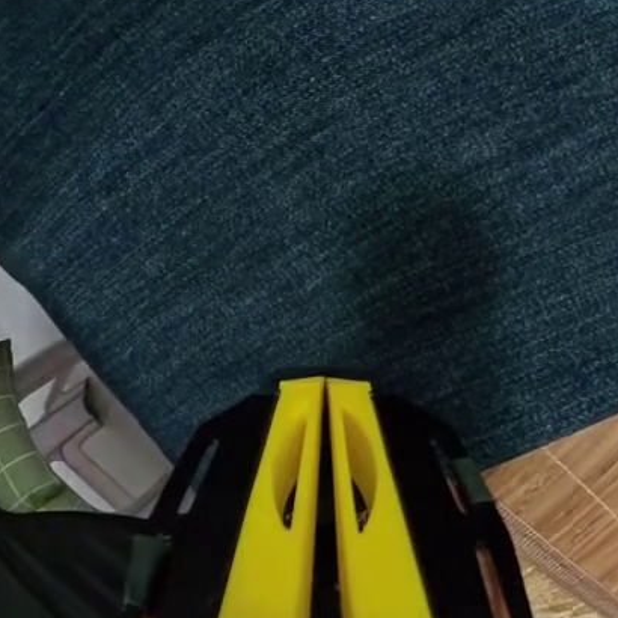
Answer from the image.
**What depth would a depth sensor at the camera report for point (177, 282) in metres?**
Around 0.157 meters.

**What depth would a depth sensor at the camera report for point (219, 272) in metres?**
Around 0.152 meters.

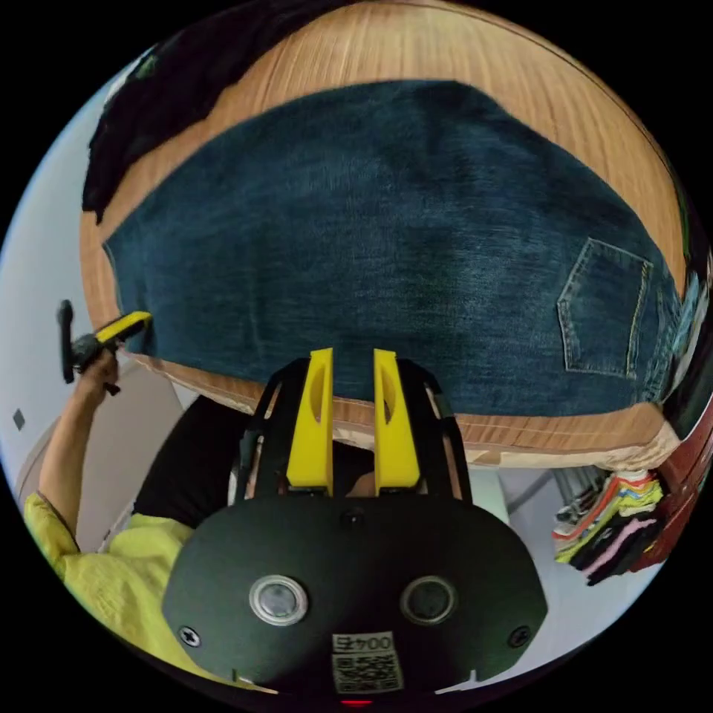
**What depth would a depth sensor at the camera report for point (203, 318) in metres?**
Around 0.222 meters.

**What depth would a depth sensor at the camera report for point (325, 500) in metres?**
Around 0.048 meters.

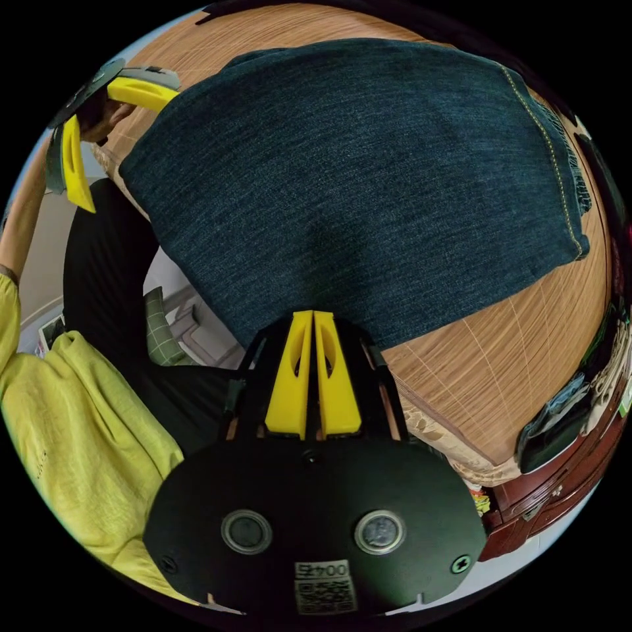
**What depth would a depth sensor at the camera report for point (172, 245) in metres?**
Around 0.142 meters.

**What depth would a depth sensor at the camera report for point (251, 284) in metres?**
Around 0.150 meters.

